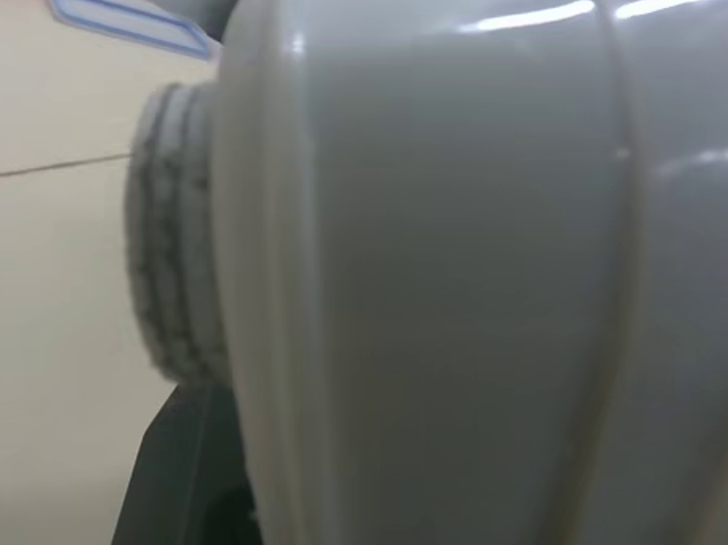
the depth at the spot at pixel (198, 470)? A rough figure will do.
Around 0.06 metres.
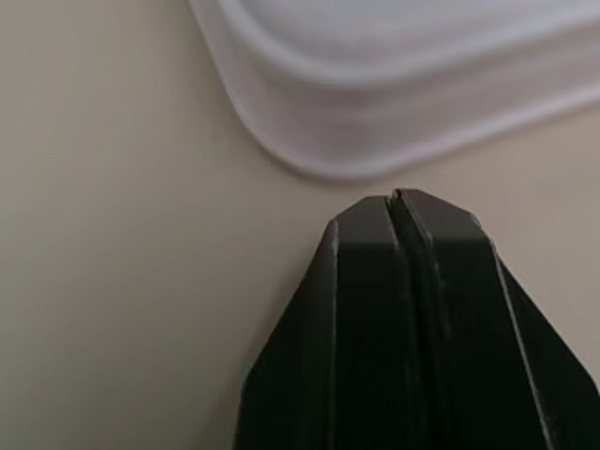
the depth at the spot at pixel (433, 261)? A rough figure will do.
Around 0.07 metres.
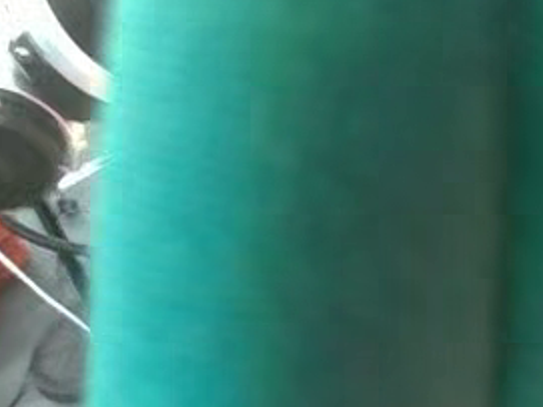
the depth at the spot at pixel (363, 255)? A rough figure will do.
Around 0.05 metres.
